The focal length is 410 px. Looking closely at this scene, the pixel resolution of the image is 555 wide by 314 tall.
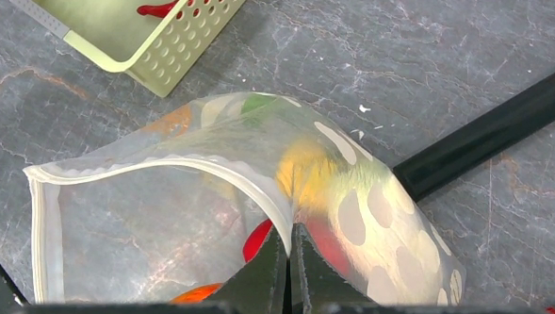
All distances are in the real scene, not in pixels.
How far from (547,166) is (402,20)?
18.8cm

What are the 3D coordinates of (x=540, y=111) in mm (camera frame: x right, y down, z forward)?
(214, -37, 324)

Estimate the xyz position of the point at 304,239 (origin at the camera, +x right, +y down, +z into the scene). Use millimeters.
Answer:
(9, 25, 123)

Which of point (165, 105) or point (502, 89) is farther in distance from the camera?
point (165, 105)

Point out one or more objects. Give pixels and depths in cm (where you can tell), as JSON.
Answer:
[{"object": "whitish zipper", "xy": [39, 230]}, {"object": "clear dotted zip-top bag", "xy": [386, 230]}, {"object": "black microphone", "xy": [509, 122], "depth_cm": 32.6}]

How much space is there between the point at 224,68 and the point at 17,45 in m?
0.229

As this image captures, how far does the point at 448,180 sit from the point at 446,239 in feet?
0.172

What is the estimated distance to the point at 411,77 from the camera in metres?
0.379

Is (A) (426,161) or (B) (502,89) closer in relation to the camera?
(A) (426,161)

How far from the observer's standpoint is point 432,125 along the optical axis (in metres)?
0.366

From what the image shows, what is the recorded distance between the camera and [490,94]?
0.365 metres

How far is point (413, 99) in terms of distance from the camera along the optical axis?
0.374m

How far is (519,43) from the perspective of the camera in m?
0.373

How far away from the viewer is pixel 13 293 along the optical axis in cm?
37.9

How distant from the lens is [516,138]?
327 mm

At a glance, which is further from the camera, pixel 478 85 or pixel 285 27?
pixel 285 27

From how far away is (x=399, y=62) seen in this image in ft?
1.262

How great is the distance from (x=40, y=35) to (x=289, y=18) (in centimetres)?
26.4
